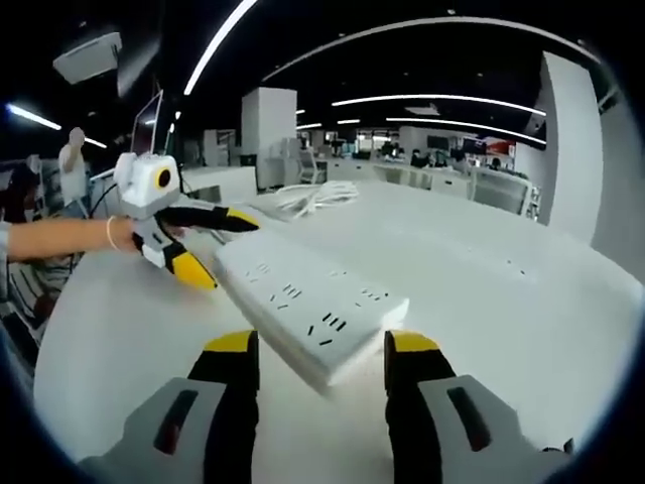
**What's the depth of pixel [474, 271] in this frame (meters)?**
Roughly 0.237 m from the viewpoint.

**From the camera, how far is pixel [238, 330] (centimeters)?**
I'd estimate 15.9 cm.

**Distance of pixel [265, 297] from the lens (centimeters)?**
Pixel [265, 297] sits about 16.8 cm away.

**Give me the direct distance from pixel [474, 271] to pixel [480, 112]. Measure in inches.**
Around 225.7 in, point to point.

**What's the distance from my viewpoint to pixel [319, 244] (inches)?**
Somewhere near 12.4 in.

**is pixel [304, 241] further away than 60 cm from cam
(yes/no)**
no

